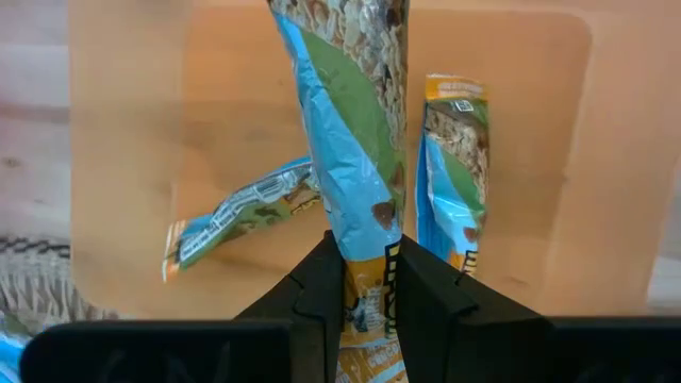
**From this vantage point, how far off is the blue-and-green bar located at (351, 127)?**
3.1 inches

**How far away from the viewer does the spot at (96, 130) sit?**
9.8 inches

**Am I right that the spot at (634, 184) is closer to the camera than the spot at (443, 325), or not? (Y/N)**
N

**What distance separates the spot at (567, 22) from the camera?**
6.3 inches

**i need the depth for the spot at (205, 164)**
9.0 inches

**Report the depth value at the spot at (500, 210).**
7.1 inches

**Checking: how far is the spot at (501, 186) from my camera right now?**
7.1 inches

**What is the distance between the spot at (567, 22) and the blue-and-green bar located at (351, 127), measured point to point?**
5.8 inches

